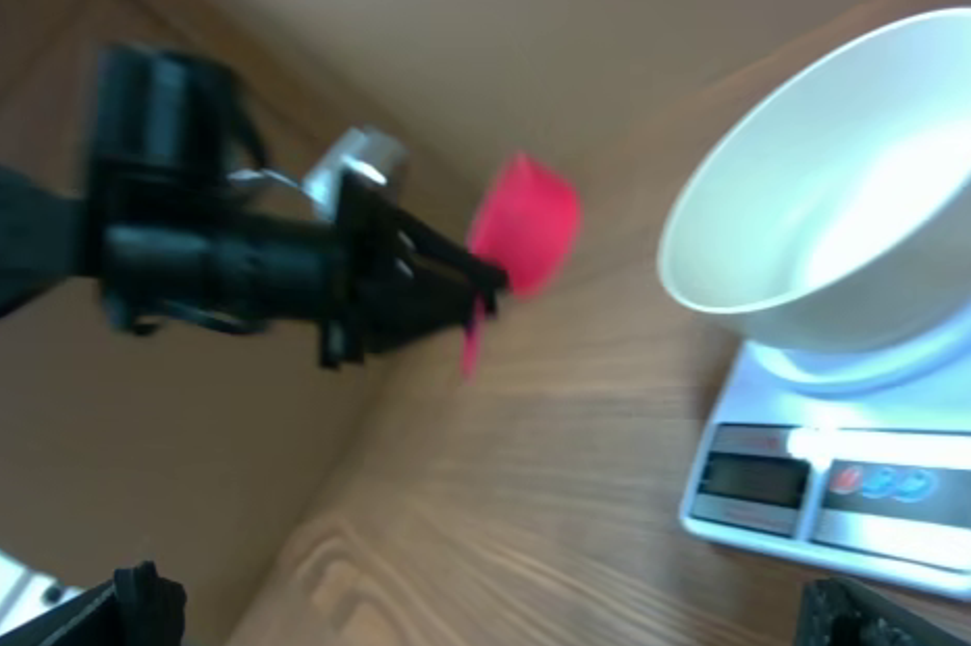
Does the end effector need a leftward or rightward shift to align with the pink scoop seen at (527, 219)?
right
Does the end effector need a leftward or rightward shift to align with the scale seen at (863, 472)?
right
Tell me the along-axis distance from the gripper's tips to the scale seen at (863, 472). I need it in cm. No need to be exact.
roughly 17 cm
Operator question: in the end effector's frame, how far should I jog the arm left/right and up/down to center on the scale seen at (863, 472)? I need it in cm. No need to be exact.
right by 16 cm / down by 9 cm
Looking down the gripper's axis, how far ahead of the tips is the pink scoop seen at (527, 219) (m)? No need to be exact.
roughly 0.32 m
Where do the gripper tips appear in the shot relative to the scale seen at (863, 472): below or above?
below
